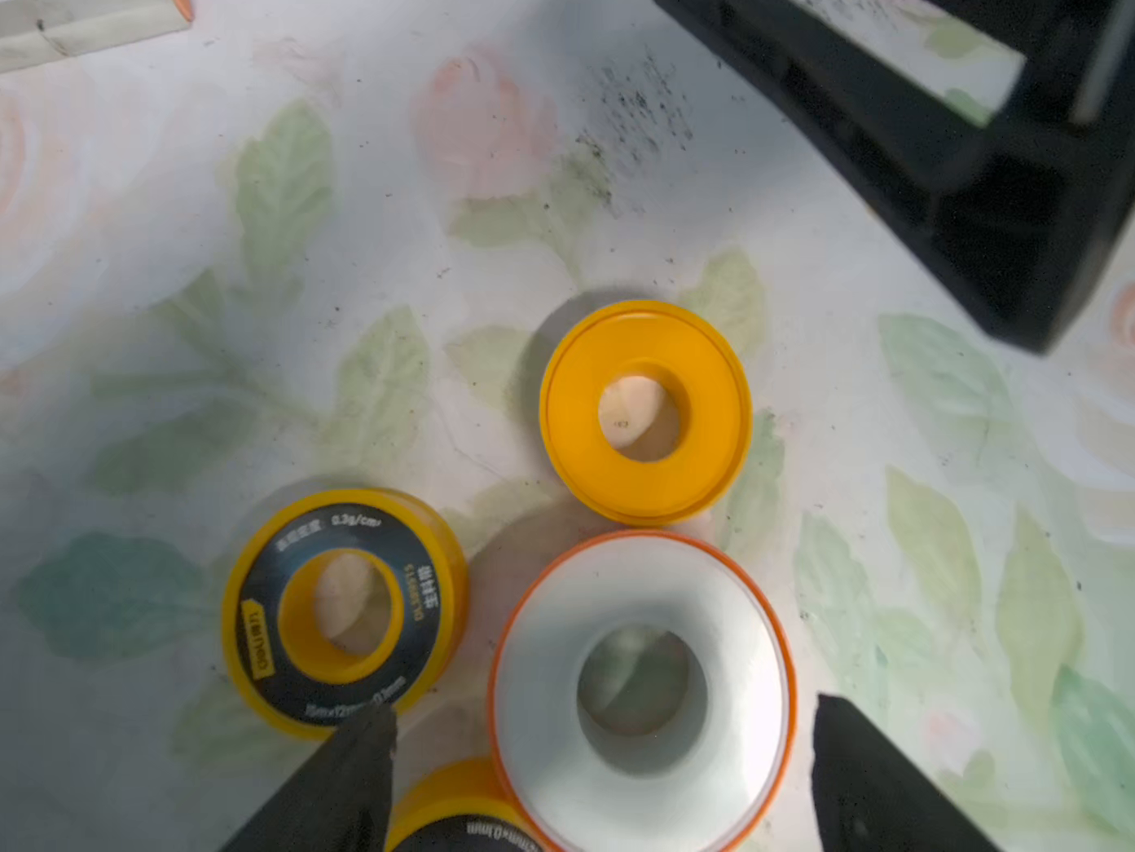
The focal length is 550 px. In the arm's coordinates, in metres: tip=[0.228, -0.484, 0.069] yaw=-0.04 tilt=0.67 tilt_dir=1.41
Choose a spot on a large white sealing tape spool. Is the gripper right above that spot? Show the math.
Large white sealing tape spool: at (675, 788)
Going straight down, the gripper lands at: (588, 658)
Gap right in the image ≈ 0.019 m
Gap up in the image ≈ -0.025 m
Image right, in the arm's axes = (cos(yaw), sin(yaw)) = (cos(-0.04), sin(-0.04)) = (0.999, -0.040)
Image up, in the arm's axes = (-sin(yaw), cos(yaw)) = (0.040, 0.999)
Move = gap right × image right + gap up × image up = 0.019 × (0.999, -0.040) + (-0.025) × (0.040, 0.999) = (0.018, -0.026) m
New position = tip + move = (0.228, -0.484) + (0.018, -0.026) = (0.246, -0.510) m
Length of the move = √(0.018² + (-0.026)²) = 0.032 m
Lined up (within 0.02 m)? 0.032 ≥ 0.02, so no
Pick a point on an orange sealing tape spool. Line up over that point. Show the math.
Orange sealing tape spool: at (653, 340)
Going straight down, the gripper lands at: (588, 658)
Gap right in the image ≈ 0.017 m
Gap up in the image ≈ 0.072 m
Image right, in the arm's axes = (cos(yaw), sin(yaw)) = (cos(-0.04), sin(-0.04)) = (0.999, -0.040)
Image up, in the arm's axes = (-sin(yaw), cos(yaw)) = (0.040, 0.999)
Move = gap right × image right + gap up × image up = 0.017 × (0.999, -0.040) + 0.072 × (0.040, 0.999) = (0.020, 0.071) m
New position = tip + move = (0.228, -0.484) + (0.020, 0.071) = (0.248, -0.413) m
Length of the move = √(0.020² + 0.071²) = 0.074 m
Lined up before moving (within 0.02 m)? 0.074 ≥ 0.02, so no
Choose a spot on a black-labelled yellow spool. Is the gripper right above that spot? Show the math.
Black-labelled yellow spool: at (300, 677)
Going straight down, the gripper lands at: (588, 658)
Gap right in the image ≈ -0.066 m
Gap up in the image ≈ -0.004 m
Image right, in the arm's axes = (cos(yaw), sin(yaw)) = (cos(-0.04), sin(-0.04)) = (0.999, -0.040)
Image up, in the arm's axes = (-sin(yaw), cos(yaw)) = (0.040, 0.999)
Move = gap right × image right + gap up × image up = -0.066 × (0.999, -0.040) + (-0.004) × (0.040, 0.999) = (-0.066, -0.001) m
New position = tip + move = (0.228, -0.484) + (-0.066, -0.001) = (0.162, -0.485) m
Length of the move = √((-0.066)² + (-0.001)²) = 0.066 m
Lined up (within 0.02 m)? 0.066 ≥ 0.02, so no
